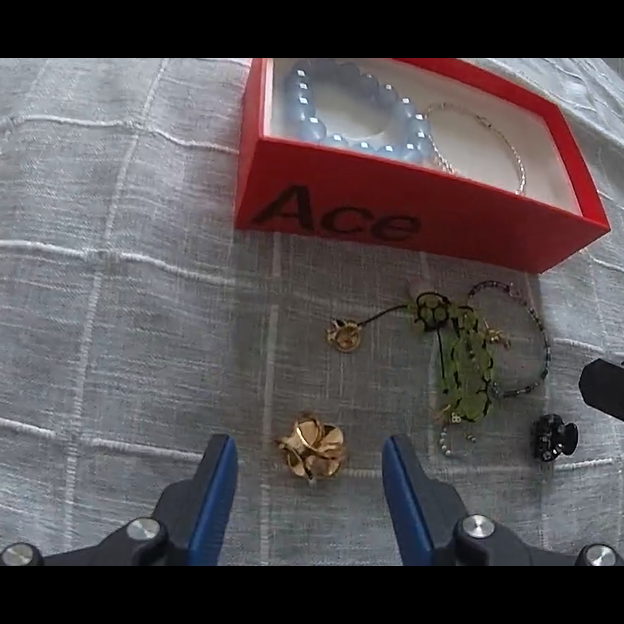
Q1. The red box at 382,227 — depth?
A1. about 185 mm

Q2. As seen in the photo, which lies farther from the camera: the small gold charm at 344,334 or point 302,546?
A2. the small gold charm at 344,334

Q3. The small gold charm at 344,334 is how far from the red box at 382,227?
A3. about 50 mm

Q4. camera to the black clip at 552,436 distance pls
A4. about 183 mm

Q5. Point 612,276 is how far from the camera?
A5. about 263 mm

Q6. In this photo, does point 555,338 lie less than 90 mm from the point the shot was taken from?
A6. no

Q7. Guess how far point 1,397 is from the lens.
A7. about 127 mm

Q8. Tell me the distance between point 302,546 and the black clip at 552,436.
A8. about 132 mm

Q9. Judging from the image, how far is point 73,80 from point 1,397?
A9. about 166 mm

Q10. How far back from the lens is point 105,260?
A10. about 156 mm

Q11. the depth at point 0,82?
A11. about 168 mm

